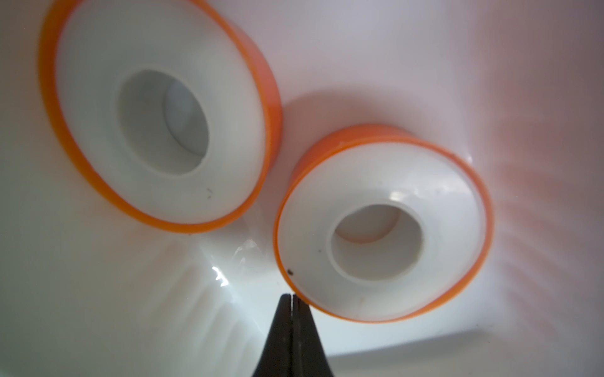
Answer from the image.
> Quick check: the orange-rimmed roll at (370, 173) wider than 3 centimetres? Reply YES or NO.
YES
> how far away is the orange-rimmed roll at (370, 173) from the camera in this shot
6.2 centimetres
